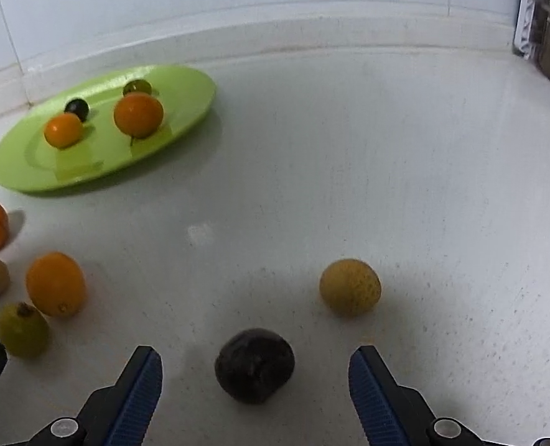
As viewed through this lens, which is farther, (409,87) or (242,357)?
(409,87)

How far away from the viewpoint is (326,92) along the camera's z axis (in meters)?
0.350

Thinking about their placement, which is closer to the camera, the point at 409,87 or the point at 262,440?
the point at 262,440

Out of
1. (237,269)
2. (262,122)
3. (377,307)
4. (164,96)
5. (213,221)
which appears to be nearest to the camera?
(377,307)

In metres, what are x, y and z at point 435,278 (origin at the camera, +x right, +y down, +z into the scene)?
(0.083, 0.028, 0.186)

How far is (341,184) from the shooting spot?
0.245 m

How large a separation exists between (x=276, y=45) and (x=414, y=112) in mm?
209

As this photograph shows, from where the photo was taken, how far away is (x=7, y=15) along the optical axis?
1.111 ft

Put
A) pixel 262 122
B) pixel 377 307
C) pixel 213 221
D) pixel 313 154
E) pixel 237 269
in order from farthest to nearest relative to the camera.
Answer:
pixel 262 122
pixel 313 154
pixel 213 221
pixel 237 269
pixel 377 307

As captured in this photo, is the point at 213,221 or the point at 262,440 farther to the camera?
the point at 213,221

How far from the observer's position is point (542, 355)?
147 millimetres

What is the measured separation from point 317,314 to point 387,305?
3.5cm

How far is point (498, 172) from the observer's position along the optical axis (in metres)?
0.253

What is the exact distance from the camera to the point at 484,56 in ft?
1.496

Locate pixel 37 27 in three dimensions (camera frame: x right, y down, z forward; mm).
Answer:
(-288, -250, 364)

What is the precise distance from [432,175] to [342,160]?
0.064 m

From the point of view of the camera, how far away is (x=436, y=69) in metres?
0.403

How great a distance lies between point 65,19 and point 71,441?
0.476m

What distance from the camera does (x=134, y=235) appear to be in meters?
0.221

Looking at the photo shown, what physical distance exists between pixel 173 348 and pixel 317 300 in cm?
7.2

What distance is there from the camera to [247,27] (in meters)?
0.419

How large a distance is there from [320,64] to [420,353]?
34.4cm

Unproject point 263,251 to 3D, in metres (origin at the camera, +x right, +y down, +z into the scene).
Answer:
(-0.006, 0.015, 0.205)
